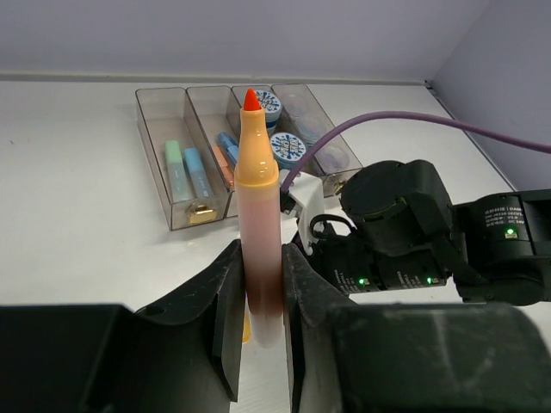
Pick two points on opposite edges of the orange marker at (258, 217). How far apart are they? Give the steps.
True size ≈ 1.4 cm
Endpoints: (238, 218), (280, 217)
Size in pixels = √((280 − 238)² + (218 − 217)²) = 42 px
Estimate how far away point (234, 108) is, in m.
0.582
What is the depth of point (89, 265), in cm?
40.6
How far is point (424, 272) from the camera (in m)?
0.275
